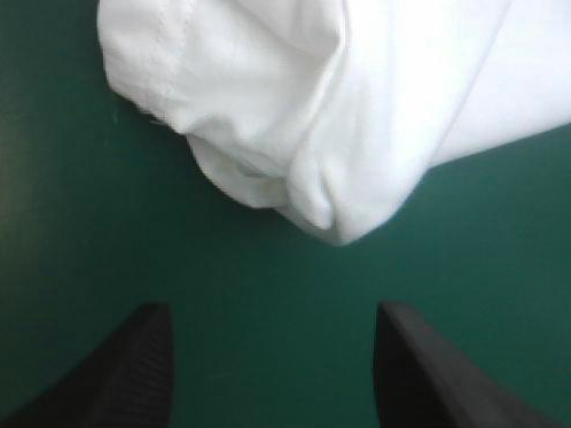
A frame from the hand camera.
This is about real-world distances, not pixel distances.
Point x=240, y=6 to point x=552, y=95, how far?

4.2 in.

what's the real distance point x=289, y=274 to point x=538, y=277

3.5 in.

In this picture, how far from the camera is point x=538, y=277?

8.1 in.

